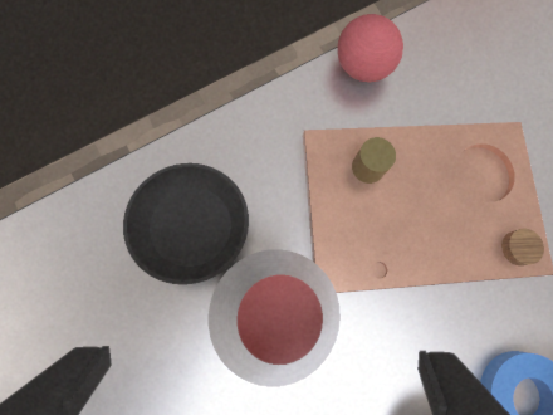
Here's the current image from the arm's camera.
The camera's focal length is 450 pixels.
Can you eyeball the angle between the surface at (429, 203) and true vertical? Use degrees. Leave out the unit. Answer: 90
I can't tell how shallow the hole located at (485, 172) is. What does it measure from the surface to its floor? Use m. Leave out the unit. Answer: 0.01
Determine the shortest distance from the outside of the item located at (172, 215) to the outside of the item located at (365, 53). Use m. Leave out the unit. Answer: 0.14
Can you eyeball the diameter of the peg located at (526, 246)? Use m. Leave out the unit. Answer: 0.03
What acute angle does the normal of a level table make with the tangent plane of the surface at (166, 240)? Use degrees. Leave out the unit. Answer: 90
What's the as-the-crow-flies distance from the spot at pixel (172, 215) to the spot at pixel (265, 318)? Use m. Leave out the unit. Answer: 0.22
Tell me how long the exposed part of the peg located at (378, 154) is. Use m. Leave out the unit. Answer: 0.03
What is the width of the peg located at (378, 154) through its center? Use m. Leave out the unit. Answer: 0.03
